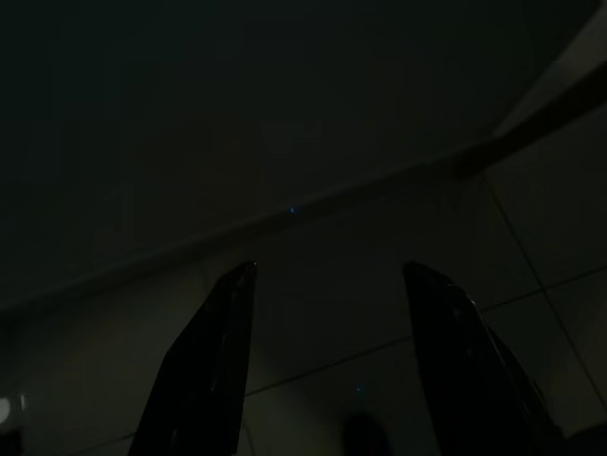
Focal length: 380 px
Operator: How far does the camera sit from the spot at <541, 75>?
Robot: 50.8 centimetres.
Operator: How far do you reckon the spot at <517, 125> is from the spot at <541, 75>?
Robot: 7.5 centimetres.
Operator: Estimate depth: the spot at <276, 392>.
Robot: 65.0 centimetres.
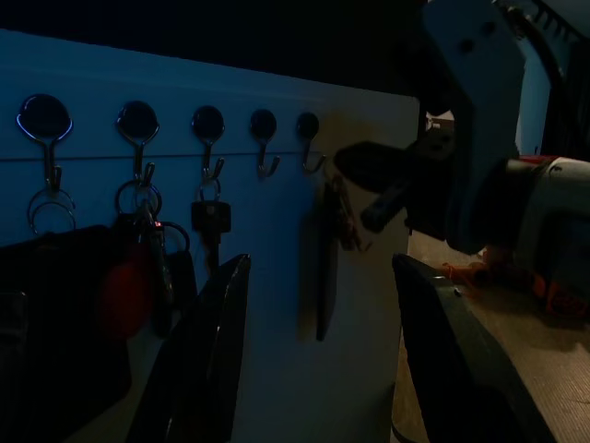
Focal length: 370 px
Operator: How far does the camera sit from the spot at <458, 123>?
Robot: 16.2 centimetres.
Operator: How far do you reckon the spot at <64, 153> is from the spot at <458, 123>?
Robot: 16.2 centimetres.
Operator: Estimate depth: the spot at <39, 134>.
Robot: 12.7 centimetres.
